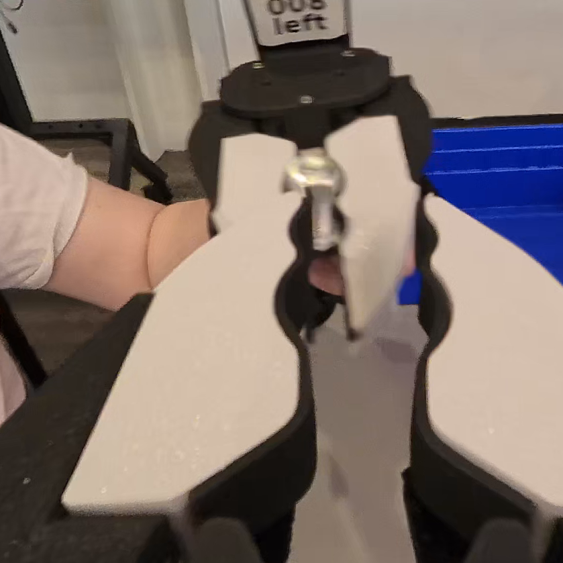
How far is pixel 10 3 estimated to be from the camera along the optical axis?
2.829 meters

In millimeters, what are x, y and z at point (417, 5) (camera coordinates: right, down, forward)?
(695, -1388, 2543)

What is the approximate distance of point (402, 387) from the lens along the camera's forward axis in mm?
429

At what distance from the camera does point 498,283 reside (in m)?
0.092

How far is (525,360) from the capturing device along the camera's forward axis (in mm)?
77

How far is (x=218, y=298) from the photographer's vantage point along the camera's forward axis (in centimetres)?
9.5

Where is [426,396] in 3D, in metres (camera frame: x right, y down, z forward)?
(0.021, 0.016, 0.074)

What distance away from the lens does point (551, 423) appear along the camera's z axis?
0.068 m

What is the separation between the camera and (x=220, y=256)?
10.5cm

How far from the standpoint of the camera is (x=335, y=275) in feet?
0.743

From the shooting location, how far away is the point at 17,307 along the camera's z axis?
1.987 m

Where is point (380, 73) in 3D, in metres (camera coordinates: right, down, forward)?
(0.042, -0.085, 0.210)
